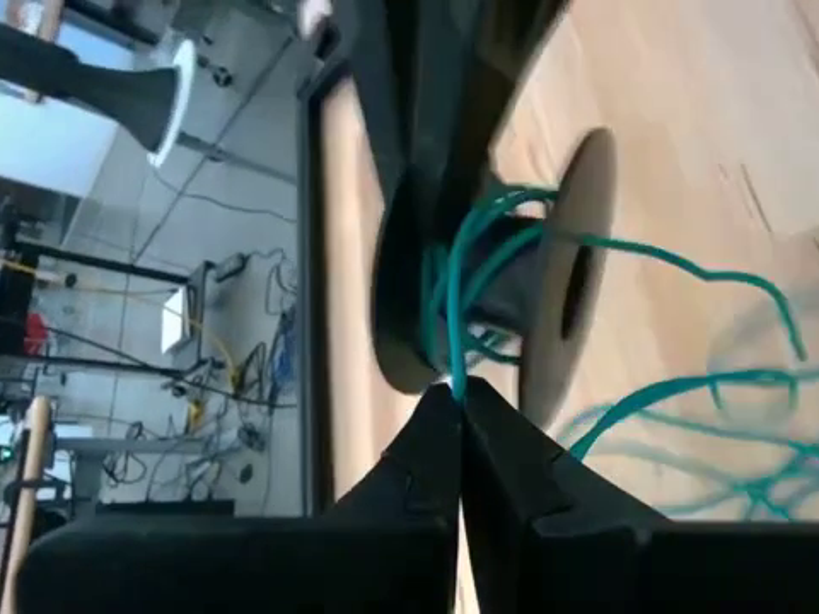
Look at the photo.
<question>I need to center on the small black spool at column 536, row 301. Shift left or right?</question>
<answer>Right.</answer>
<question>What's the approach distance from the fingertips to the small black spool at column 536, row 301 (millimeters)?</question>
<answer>Around 13 mm.</answer>
